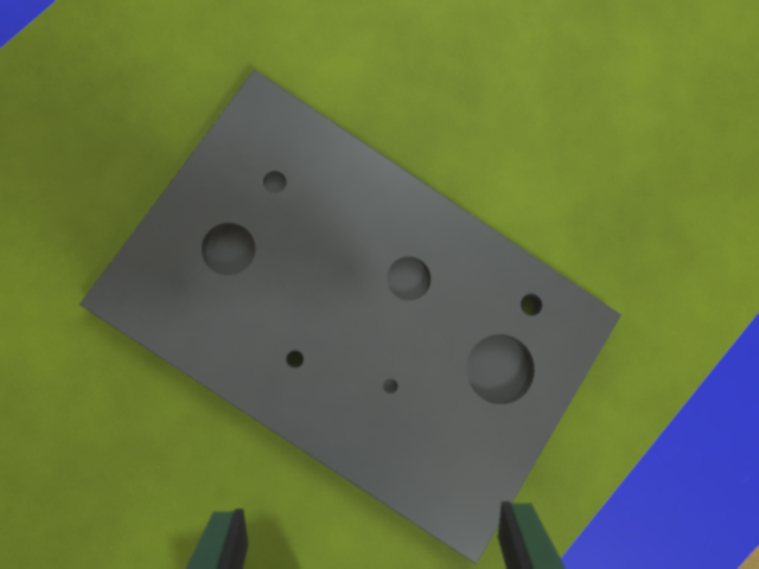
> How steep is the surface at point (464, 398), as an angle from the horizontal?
approximately 0°
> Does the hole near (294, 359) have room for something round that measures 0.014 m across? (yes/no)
no
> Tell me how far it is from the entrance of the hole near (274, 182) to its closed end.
approximately 0.004 m
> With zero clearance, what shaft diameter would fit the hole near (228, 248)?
approximately 0.021 m
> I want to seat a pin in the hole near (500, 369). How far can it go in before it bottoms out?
approximately 0.008 m
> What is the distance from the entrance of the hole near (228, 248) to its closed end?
approximately 0.008 m
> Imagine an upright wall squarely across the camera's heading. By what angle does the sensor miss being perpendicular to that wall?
approximately 8°
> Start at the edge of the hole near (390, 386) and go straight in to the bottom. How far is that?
approximately 0.004 m
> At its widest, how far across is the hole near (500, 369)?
approximately 0.028 m
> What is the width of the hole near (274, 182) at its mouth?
approximately 0.009 m
